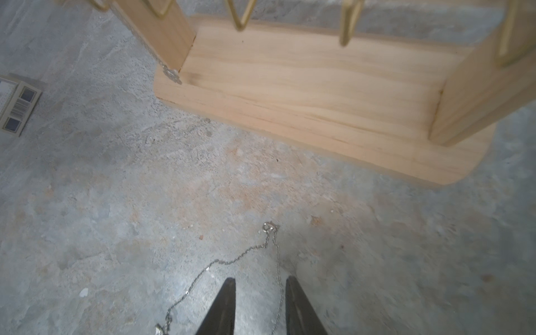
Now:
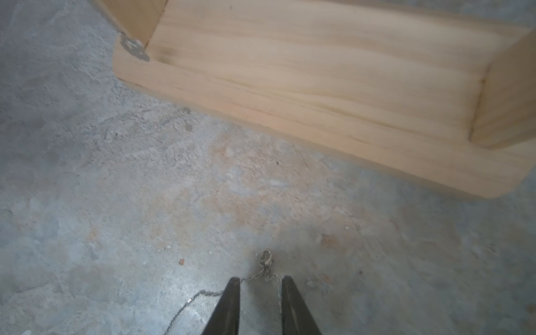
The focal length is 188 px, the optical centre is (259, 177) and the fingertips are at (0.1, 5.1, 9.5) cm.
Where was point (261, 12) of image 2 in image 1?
[265, 44]
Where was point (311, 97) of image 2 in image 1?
[303, 108]
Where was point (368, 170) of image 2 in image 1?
[350, 165]
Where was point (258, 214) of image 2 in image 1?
[261, 200]
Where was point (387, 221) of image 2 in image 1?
[364, 206]
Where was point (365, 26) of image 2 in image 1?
[346, 52]
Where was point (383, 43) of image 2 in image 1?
[361, 64]
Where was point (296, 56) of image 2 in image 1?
[292, 77]
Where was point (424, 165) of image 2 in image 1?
[391, 159]
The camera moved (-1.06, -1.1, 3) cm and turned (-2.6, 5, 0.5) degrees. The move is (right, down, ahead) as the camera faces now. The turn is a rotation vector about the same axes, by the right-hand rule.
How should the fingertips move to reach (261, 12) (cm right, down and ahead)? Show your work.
Match in image 1: (265, 44)
Lens distortion: small
Without the rotation = (265, 44) rotated by (2.6, -5, -0.5) degrees = (247, 31)
Parallax in y = 31 - 12 = 19 px
Pixels from centre = 31 - 177 = -146 px
Depth = (focal length * move down - pixels from centre * move ahead) / parallax = (188 * (-1.1) - (-146) * 3) / 19 = (-206.8 - (-438)) / 19 = 231.2 / 19 = 12.2 cm
Right of the camera: about 0.1 cm
Down from the camera: about -10.0 cm
From the fingertips = (right, down, depth) - fingertips = (0.1, -10.0, 12.2) - (0.1, 5.1, 9.5) = (0.0, -15.1, 2.7) cm
Would the fingertips close on that exact spot? no
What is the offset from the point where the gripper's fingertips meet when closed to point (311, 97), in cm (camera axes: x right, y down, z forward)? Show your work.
Match in image 1: (303, 108)
Lens distortion: small
Without the rotation = (303, 108) rotated by (2.6, -5, -0.5) degrees = (286, 99)
Parallax in x = 286 - 311 = -25 px
Pixels from centre = 286 - 259 = 27 px
Depth = (focal length * move right - pixels from centre * move ahead) / parallax = (188 * (-1.06) - 27 * 3) / (-25) = (-199.28 - 81) / (-25) = -280.28 / (-25) = 11.2 cm
Right of the camera: about 3.1 cm
Down from the camera: about -4.4 cm
From the fingertips = (right, down, depth) - fingertips = (3.1, -4.4, 11.2) - (0.1, 5.1, 9.5) = (3.0, -9.5, 1.7) cm
Would the fingertips close on that exact spot? no
